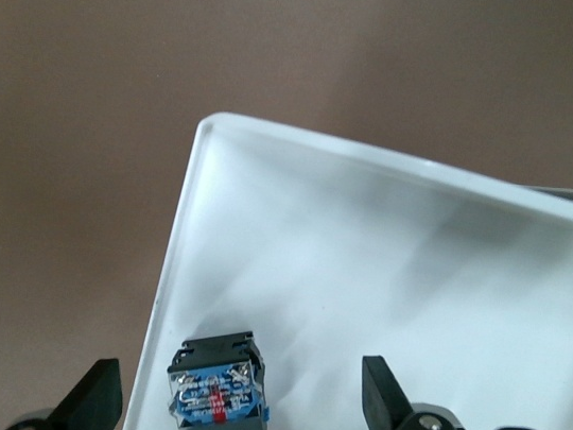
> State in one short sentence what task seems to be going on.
The gripper seems to be picking up a small component from a white tray or placing it there.
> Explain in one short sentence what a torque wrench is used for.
A torque wrench is used to tighten bolts or nuts to a specific torque.
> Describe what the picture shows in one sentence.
A white tray with a raised rim sits on a brown surface, with a small black, blue and red component in a clear casing near the bottom, between two dark gripper fingers.
> is the spot at (215, 396) more distant from the lens than the surface at (20, 317)
no
